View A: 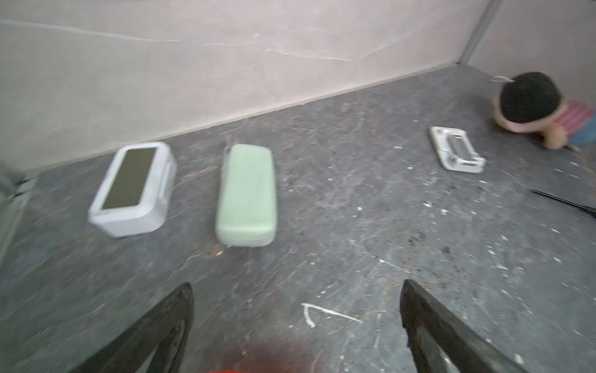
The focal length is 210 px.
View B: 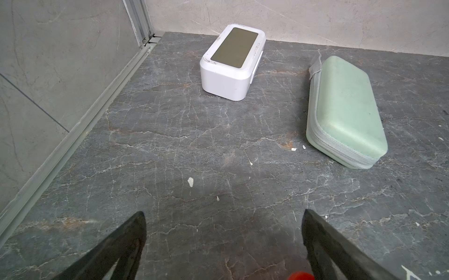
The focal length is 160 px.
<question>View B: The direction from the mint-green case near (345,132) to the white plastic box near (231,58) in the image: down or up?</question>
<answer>up</answer>
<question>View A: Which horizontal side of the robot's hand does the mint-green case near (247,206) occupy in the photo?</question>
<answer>left</answer>
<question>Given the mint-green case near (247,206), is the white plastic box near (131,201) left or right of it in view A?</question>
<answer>left</answer>
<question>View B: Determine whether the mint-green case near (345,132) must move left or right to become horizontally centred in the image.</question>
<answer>left</answer>
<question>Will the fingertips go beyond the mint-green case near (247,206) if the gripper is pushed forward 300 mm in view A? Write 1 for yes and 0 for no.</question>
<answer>1</answer>
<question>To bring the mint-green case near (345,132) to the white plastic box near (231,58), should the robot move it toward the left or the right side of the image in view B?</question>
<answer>left</answer>
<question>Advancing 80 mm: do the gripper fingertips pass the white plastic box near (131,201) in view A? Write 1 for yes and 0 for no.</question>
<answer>0</answer>
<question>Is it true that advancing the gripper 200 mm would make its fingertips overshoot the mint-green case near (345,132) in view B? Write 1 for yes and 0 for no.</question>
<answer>1</answer>
